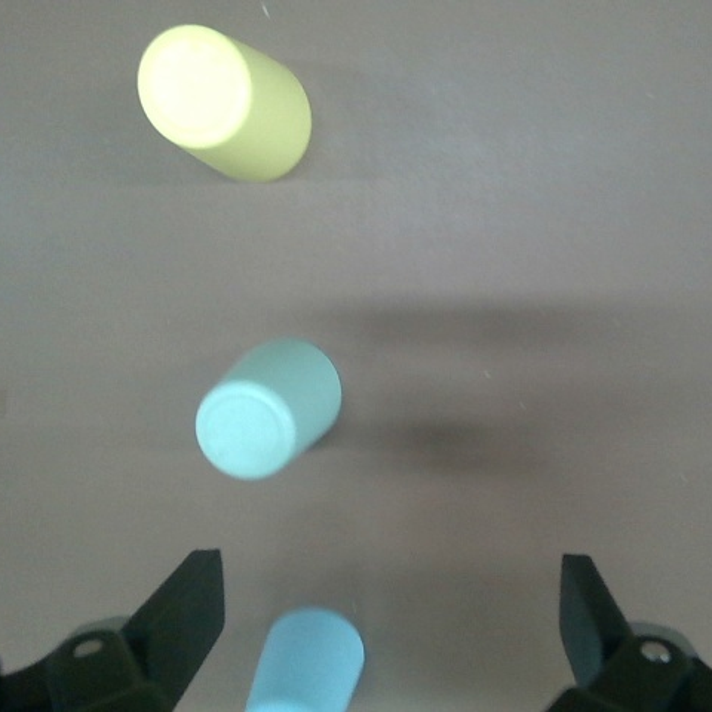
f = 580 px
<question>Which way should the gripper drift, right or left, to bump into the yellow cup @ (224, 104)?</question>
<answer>left</answer>
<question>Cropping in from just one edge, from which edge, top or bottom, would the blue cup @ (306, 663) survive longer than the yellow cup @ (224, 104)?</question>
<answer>top</answer>
